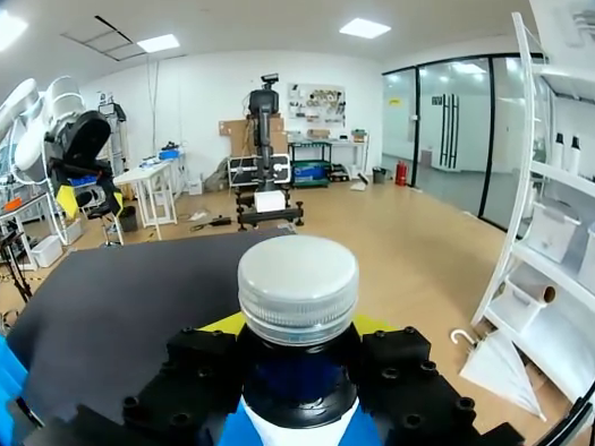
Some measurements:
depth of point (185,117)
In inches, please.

138.9

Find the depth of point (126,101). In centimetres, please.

305.9

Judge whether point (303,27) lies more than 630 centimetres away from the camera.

no

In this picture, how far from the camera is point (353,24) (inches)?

98.7

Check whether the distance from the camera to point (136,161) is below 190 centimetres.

no

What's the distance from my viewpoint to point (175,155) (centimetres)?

272.1

